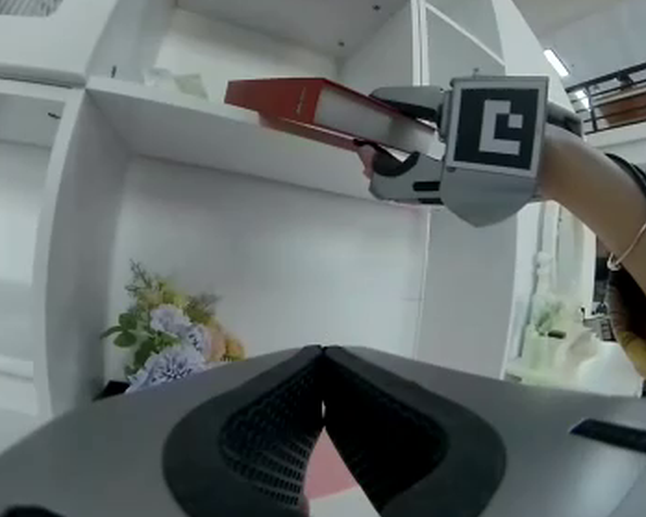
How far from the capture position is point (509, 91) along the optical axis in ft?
0.371

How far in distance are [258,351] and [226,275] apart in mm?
156

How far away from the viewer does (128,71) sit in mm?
262

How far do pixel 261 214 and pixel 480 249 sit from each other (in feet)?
1.504

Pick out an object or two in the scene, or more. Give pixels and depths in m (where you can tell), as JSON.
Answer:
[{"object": "book", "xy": [297, 100]}, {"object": "flower pot", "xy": [161, 341], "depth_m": 0.296}]

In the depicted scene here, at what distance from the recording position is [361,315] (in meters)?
0.619

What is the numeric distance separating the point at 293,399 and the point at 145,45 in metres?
0.469

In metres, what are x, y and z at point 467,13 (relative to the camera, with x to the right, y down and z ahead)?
(0.380, -0.608, 0.502)

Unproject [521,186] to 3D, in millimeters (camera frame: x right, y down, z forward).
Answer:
(104, -35, 125)

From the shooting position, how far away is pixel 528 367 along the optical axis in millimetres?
849

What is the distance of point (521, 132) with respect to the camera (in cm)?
11.5

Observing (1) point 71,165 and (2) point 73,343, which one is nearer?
(1) point 71,165

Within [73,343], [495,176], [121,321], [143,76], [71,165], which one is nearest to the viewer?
[495,176]

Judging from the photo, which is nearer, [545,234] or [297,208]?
[297,208]

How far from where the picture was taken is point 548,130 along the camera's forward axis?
13.7cm

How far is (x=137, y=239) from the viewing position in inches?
15.80

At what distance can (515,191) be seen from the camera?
0.130m
